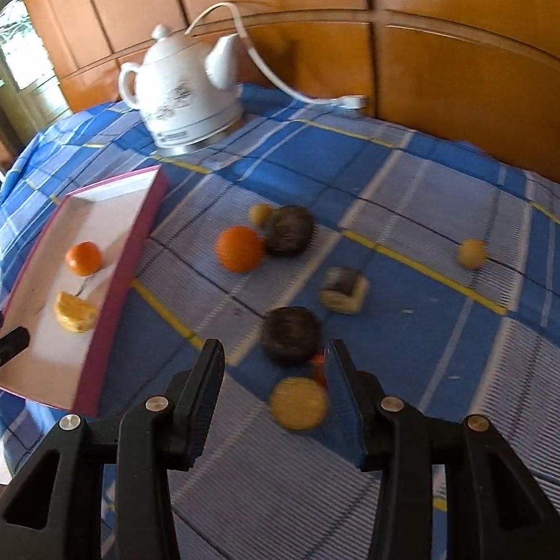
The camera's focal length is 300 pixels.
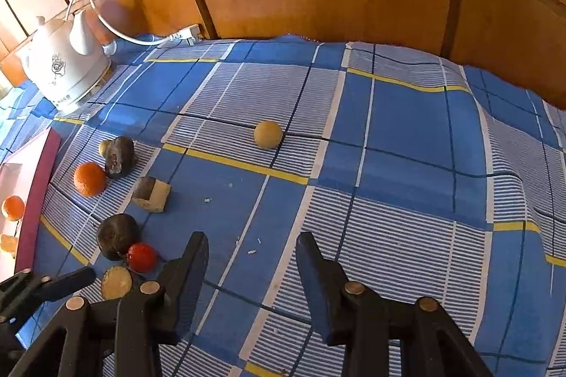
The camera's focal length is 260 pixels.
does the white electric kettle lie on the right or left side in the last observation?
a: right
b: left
b
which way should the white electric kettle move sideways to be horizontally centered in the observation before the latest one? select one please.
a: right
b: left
a
